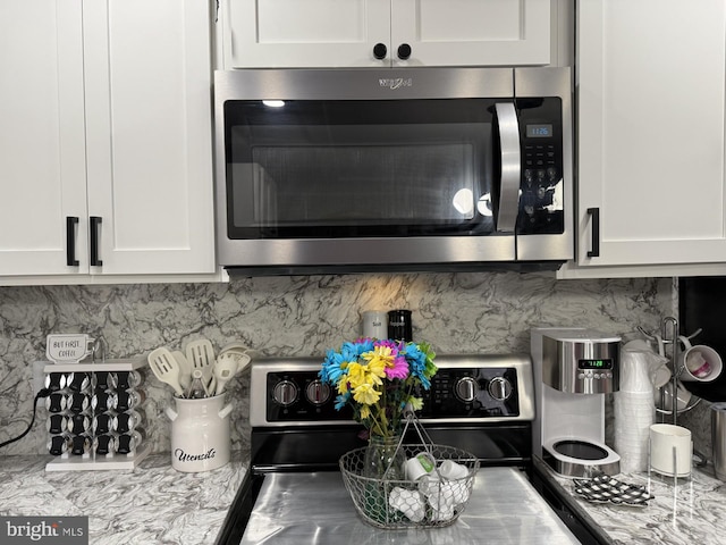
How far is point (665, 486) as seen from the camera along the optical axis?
1256 millimetres

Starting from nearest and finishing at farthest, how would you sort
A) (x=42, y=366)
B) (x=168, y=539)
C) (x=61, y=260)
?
(x=168, y=539), (x=61, y=260), (x=42, y=366)

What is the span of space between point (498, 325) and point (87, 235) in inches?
44.4

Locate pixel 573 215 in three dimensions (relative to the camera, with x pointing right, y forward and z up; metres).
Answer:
(0.50, 1.24, 0.14)

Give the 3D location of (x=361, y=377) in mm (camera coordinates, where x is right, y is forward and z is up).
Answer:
(-3, 1055, -211)

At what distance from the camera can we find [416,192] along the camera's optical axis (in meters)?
1.18

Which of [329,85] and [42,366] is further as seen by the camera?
[42,366]

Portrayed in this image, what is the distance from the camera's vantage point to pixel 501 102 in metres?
1.19

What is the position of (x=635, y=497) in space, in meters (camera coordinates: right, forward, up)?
(0.60, 1.15, -0.49)

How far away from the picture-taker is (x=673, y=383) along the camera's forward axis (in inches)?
56.8

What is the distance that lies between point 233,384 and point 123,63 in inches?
35.2

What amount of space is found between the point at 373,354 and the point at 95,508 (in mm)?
725

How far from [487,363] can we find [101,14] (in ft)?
4.23

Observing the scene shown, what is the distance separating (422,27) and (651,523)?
1181mm

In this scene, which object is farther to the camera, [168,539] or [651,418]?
[651,418]

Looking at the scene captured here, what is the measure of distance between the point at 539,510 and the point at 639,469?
378mm

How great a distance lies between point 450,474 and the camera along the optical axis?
1128 mm

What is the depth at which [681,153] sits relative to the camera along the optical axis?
4.06ft

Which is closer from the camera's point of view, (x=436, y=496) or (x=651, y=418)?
(x=436, y=496)

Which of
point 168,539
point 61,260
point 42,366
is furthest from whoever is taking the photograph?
point 42,366

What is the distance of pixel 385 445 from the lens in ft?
3.72

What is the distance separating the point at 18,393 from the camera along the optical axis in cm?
155

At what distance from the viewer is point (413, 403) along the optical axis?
112cm
